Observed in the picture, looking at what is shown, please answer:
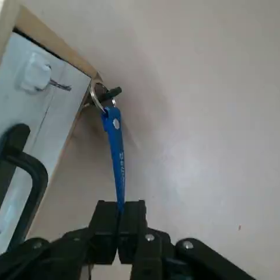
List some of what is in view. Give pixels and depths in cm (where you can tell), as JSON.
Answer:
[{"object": "small white hook", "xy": [41, 71], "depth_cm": 14.8}, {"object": "key", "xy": [117, 158]}, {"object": "metal ring", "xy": [92, 94]}]

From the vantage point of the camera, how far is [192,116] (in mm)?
308

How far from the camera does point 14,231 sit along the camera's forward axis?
16.3cm

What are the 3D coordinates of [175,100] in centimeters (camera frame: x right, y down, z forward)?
(4.8, -5.3, 30.6)

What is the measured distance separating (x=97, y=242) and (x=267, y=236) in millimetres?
317

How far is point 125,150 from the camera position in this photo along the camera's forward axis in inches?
12.47

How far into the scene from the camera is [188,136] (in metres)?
0.312

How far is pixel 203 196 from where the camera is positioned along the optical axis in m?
0.323

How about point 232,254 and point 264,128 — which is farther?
point 232,254

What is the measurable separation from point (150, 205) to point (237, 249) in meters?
0.146

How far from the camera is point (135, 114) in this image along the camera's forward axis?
0.309 m

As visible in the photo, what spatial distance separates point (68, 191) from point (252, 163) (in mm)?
264

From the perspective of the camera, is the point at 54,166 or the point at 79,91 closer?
the point at 79,91

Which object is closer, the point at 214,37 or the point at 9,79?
the point at 9,79

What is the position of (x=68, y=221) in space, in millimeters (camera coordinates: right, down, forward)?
(-108, 122, 332)

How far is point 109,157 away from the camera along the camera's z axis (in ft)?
1.046

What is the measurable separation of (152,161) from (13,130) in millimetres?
200

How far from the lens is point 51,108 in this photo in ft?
0.660
